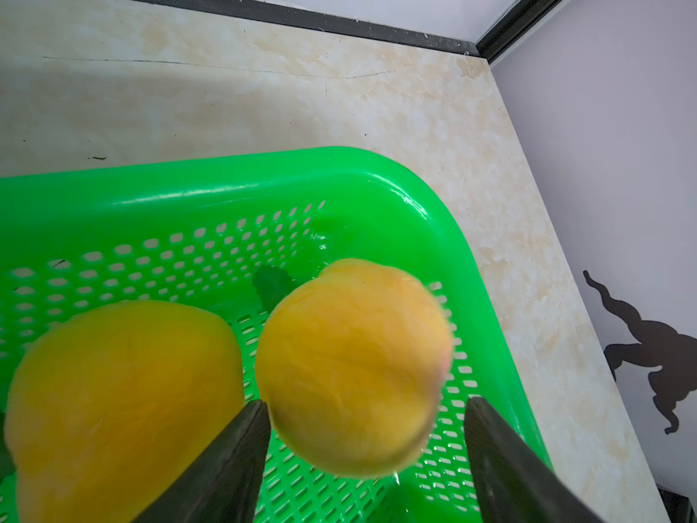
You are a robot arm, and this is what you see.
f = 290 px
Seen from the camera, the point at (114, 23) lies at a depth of 177mm.
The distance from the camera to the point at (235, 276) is 155mm.
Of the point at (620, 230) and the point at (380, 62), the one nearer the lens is the point at (380, 62).
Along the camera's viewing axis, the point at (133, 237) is 97mm out.
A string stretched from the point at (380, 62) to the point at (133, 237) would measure 283mm.
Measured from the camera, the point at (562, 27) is 402mm away.
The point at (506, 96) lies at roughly 482mm from the camera.
